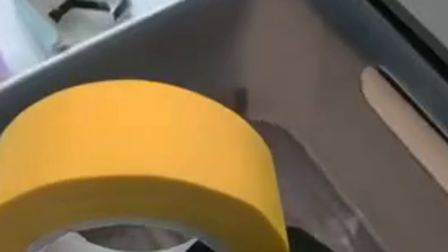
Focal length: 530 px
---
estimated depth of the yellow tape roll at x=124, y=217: 78 mm
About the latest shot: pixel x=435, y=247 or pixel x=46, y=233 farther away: pixel x=435, y=247
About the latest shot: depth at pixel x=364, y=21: 171 mm
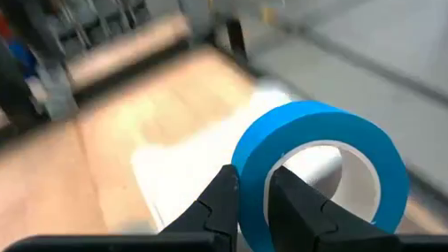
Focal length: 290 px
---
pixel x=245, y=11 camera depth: 2657 mm
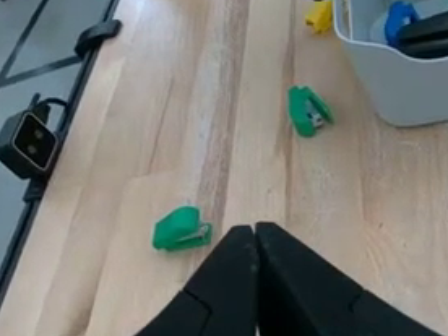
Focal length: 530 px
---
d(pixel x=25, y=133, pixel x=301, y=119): 249 mm
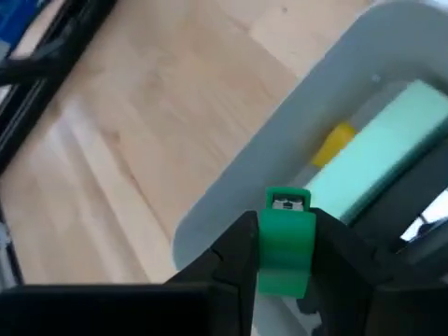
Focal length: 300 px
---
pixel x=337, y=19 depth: 234 mm
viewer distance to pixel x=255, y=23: 279 mm
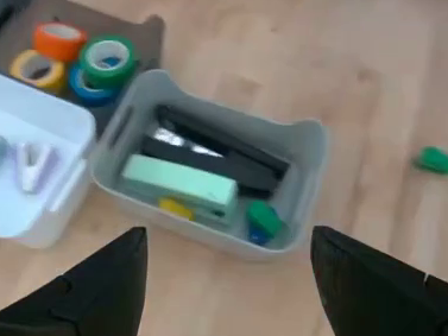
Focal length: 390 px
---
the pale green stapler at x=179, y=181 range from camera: 371 mm
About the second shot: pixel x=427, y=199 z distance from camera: 260 mm
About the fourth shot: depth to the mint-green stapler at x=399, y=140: 155 mm
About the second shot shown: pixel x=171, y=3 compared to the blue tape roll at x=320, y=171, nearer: the blue tape roll at x=320, y=171
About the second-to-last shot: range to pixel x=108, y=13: 413 mm
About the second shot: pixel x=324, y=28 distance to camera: 2209 mm
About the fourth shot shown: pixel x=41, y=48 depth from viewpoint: 425 mm
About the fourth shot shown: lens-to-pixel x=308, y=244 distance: 84 mm
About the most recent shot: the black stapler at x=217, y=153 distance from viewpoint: 411 mm
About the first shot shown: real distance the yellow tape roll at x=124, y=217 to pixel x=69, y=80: 83 mm
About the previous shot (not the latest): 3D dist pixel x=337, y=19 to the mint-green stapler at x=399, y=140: 131 mm
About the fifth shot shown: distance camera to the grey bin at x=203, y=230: 327 mm
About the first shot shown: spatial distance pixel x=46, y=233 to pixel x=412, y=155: 138 mm
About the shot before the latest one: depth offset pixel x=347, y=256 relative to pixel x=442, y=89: -104 mm
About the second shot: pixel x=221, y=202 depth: 72 mm
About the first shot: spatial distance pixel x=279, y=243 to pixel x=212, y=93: 136 mm
